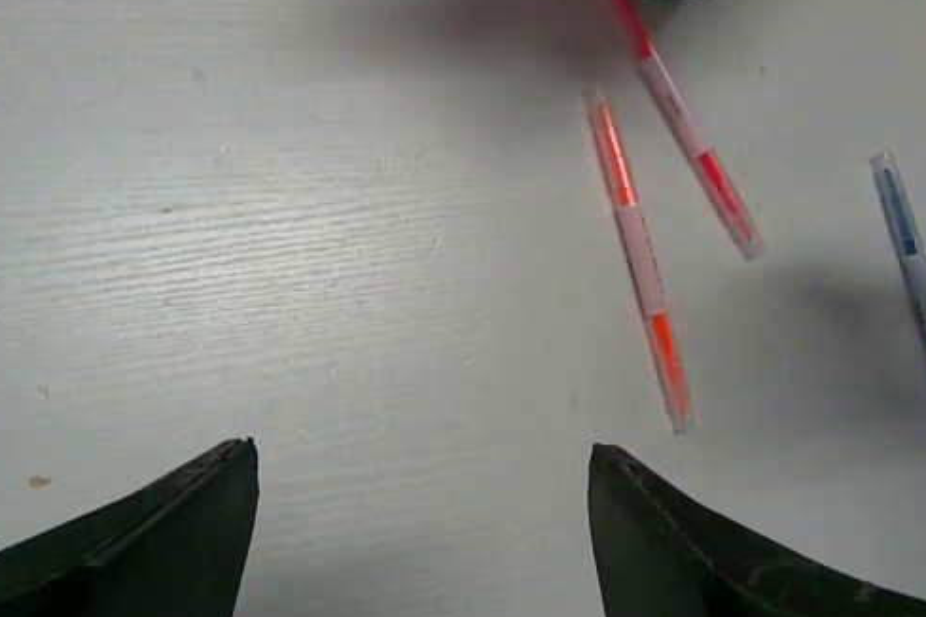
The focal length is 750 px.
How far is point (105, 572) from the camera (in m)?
0.085
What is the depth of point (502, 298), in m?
0.301
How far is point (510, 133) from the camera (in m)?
0.306
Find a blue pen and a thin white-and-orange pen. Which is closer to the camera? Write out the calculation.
Blue pen: at (917, 273), depth ≈ 37.1 cm
Thin white-and-orange pen: at (635, 235), depth ≈ 32.1 cm
Compare the depths: 32.1 < 37.1
Answer: thin white-and-orange pen
